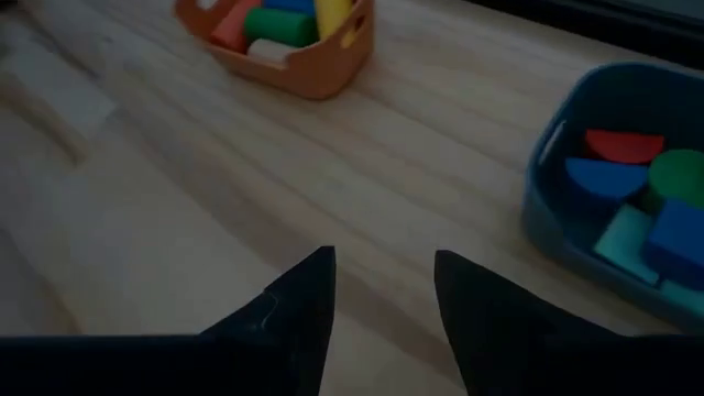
Tell me the distance from the viewpoint to the spot at x=497, y=56. Use cm. Reply in plain English. Answer: Looks like 27.6 centimeters.
How far is the spot at x=193, y=289 from me, looking through this camera in cm? Reply in plain English. Answer: Its depth is about 23.7 centimeters.
From this vantage point, how far off is the spot at x=629, y=304 in cm? Reply in plain English. Answer: Around 18.5 centimeters.
What's the distance to the spot at x=122, y=229 from the camera position in cm? Reply in plain English. Answer: About 27.0 centimeters from the camera.
